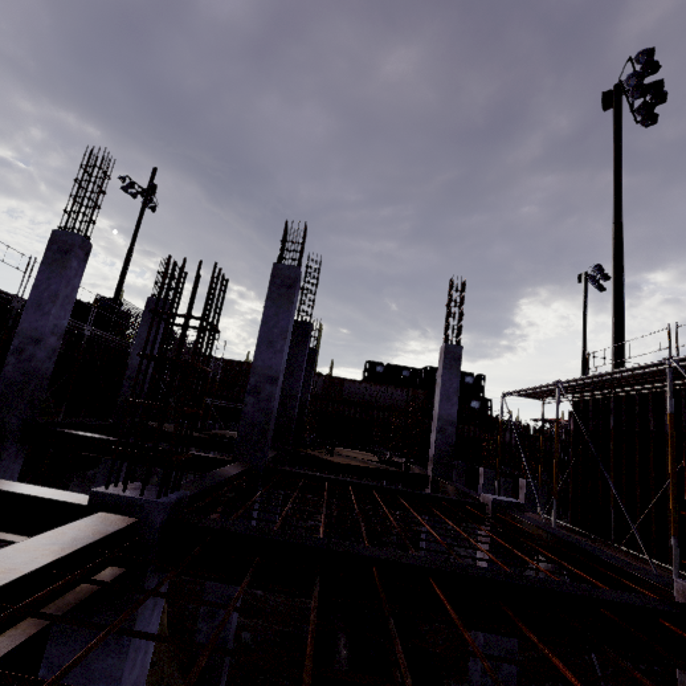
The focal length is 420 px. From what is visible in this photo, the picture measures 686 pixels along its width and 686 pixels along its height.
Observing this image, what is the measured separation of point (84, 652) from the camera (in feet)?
5.81

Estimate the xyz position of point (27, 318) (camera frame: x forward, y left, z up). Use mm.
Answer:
(8695, 6656, 539)

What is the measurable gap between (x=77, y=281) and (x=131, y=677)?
8.44 meters

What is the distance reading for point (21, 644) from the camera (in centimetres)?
217

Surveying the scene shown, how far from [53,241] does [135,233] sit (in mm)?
17427

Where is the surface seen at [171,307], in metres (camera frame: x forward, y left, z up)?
(3.76, 1.55, 0.33)

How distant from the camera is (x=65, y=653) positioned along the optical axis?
3.18 meters

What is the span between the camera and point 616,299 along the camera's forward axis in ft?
45.5

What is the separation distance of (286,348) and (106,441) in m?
4.06

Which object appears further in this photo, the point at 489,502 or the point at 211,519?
the point at 489,502

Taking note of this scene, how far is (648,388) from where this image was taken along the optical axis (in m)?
11.1

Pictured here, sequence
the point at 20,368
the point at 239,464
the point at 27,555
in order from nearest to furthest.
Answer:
1. the point at 27,555
2. the point at 239,464
3. the point at 20,368

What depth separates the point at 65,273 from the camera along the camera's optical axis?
8922mm

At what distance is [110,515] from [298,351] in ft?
34.5

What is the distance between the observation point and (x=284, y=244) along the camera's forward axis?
31.3ft

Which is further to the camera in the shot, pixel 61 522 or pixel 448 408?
pixel 448 408

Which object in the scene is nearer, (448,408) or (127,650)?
(127,650)

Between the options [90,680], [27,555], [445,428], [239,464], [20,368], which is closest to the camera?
[27,555]

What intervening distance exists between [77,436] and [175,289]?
21.5 ft

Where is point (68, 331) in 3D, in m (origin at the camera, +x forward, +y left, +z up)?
(18.24, 12.09, 0.55)

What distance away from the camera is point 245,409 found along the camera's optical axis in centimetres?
846

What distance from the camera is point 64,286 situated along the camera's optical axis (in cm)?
896

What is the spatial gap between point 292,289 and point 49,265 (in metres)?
5.31
